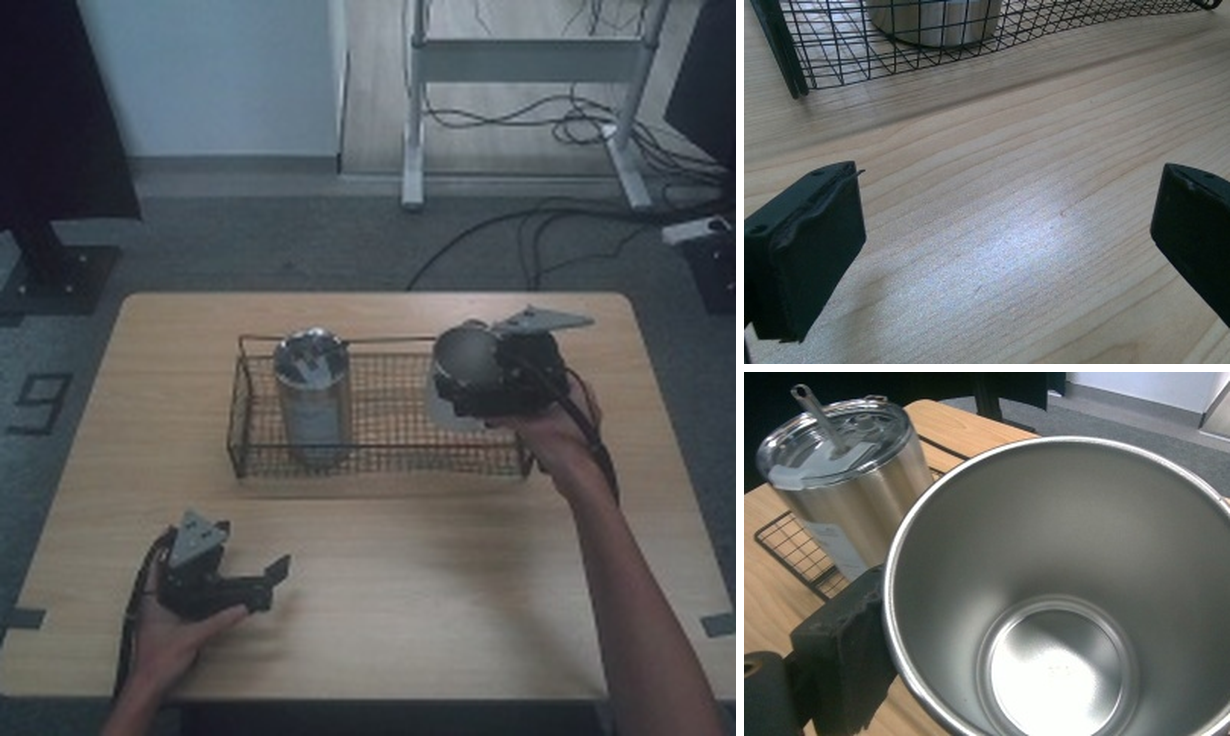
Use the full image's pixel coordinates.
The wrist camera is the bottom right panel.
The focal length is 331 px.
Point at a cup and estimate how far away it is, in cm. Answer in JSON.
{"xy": [1069, 599], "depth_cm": 12.0}
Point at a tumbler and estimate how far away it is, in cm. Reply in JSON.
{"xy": [843, 471], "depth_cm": 17.1}
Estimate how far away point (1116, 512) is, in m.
0.095
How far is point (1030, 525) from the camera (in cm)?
10.0
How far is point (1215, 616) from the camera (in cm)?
7.9
